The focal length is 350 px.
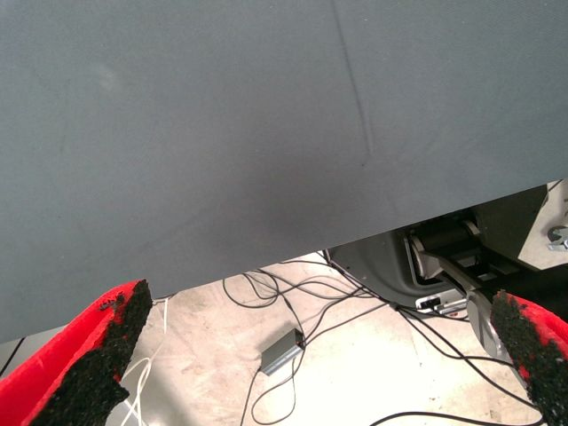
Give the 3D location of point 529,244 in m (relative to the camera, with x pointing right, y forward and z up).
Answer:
(0.993, 1.422, -0.111)

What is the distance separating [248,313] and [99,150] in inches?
55.84

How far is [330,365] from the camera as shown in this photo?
1.734 meters

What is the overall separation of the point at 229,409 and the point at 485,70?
6.669 feet

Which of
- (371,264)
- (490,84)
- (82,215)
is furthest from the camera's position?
(371,264)

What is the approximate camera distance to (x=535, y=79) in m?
0.268

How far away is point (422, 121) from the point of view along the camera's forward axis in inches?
10.95

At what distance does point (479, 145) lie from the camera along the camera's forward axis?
28.8cm

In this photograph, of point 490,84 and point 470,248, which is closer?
point 490,84

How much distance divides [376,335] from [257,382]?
2.182 feet

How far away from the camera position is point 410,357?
1.723m

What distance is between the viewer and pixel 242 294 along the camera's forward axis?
1.559 m

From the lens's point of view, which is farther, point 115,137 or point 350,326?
point 350,326

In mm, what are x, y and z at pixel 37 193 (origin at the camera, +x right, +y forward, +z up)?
(-214, 290, 20)

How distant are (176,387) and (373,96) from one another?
76.46 inches

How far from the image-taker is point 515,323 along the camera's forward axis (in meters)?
0.088

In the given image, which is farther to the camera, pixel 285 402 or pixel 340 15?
pixel 285 402

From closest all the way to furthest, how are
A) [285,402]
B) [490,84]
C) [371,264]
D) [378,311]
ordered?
[490,84]
[371,264]
[378,311]
[285,402]

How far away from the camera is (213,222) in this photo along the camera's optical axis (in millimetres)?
309

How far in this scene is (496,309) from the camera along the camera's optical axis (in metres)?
0.097

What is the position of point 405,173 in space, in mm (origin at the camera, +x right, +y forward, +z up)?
(99, 296, 38)

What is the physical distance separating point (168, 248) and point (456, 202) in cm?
26.4

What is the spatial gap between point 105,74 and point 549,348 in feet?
0.971
